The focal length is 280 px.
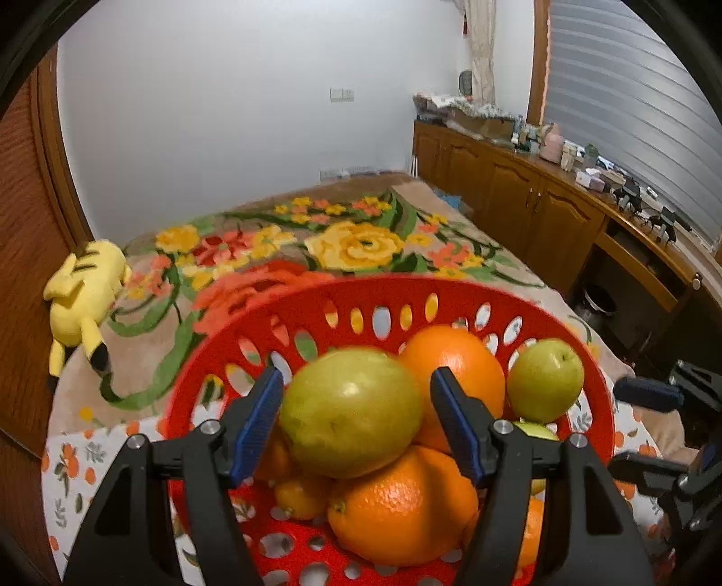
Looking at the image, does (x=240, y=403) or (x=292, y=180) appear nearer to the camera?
(x=240, y=403)

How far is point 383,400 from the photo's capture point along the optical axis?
10.4 cm

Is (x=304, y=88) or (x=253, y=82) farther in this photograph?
(x=304, y=88)

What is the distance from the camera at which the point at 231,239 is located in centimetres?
92.9

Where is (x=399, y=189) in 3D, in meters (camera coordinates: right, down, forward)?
(0.186, -0.510, 1.209)

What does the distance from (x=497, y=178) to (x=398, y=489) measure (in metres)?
1.639

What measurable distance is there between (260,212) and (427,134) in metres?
1.427

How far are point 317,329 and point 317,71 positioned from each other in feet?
6.169

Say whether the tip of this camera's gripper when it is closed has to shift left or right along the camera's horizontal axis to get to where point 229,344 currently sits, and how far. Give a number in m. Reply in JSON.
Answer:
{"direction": "left", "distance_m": 0.079}

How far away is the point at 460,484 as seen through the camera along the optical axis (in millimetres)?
115

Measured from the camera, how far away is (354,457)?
0.314ft

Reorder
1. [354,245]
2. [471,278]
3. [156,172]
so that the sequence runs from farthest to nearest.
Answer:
[156,172], [354,245], [471,278]

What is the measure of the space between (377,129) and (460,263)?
150.4 centimetres

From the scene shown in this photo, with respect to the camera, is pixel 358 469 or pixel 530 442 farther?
pixel 358 469

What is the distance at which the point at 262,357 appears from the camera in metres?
0.176

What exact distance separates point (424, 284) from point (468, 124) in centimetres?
167.3

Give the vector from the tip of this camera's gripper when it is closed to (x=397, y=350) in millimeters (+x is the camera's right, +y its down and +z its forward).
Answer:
(31, 6, 89)

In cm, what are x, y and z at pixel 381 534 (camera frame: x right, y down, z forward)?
(1.0, 10.8, 9.3)

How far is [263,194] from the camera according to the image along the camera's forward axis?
1.802m

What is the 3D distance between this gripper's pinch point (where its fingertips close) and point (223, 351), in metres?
0.084

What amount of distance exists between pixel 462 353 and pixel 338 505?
104 millimetres

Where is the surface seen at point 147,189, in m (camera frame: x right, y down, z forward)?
(-1.421, -0.742, 1.352)

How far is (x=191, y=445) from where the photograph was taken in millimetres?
63

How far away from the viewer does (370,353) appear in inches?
4.91

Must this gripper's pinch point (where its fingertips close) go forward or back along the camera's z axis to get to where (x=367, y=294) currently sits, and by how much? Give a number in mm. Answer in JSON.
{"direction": "forward", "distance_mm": 81}

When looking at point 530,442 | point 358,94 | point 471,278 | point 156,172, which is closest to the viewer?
point 530,442

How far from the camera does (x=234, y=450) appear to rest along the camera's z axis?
0.067 metres
